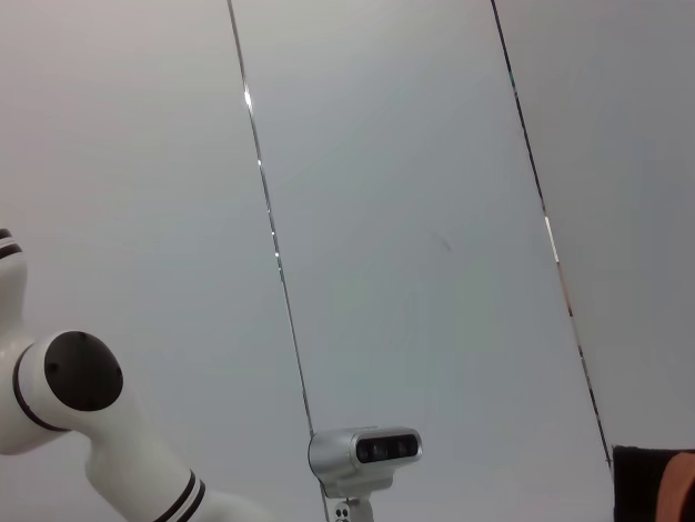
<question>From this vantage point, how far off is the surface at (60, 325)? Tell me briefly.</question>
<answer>Somewhere near 85.4 cm.</answer>
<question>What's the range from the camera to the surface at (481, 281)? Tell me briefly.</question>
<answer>Looks like 95.9 cm.</answer>
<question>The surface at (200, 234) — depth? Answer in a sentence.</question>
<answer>The surface at (200, 234) sits about 90.3 cm away.</answer>
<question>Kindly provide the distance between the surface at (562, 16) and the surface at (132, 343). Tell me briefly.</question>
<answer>71.2 cm or so.</answer>
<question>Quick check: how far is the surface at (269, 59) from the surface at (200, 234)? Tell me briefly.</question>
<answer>About 27.2 cm, straight-line.</answer>
